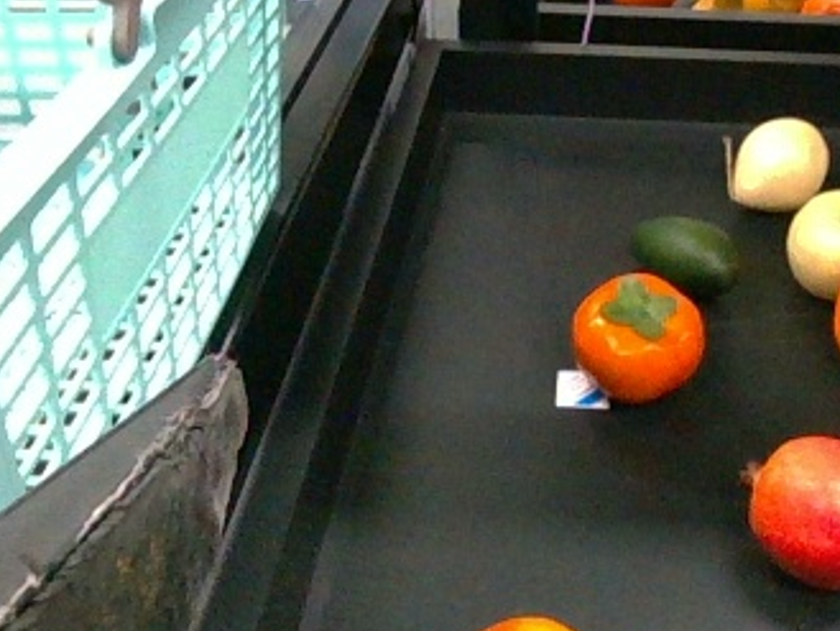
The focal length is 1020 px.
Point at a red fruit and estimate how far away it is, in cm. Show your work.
Position in the image: (825, 512)
Edge pixels: (824, 438), (824, 588)
Apparent span = 588 - 438 = 150 px
Physical span ≈ 7.8 cm
Depth = focal length * physical span / apparent span = 1020 * 7.8 / 150 = 53.0 cm
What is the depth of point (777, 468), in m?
0.559
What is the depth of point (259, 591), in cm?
47.9
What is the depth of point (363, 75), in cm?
78.7
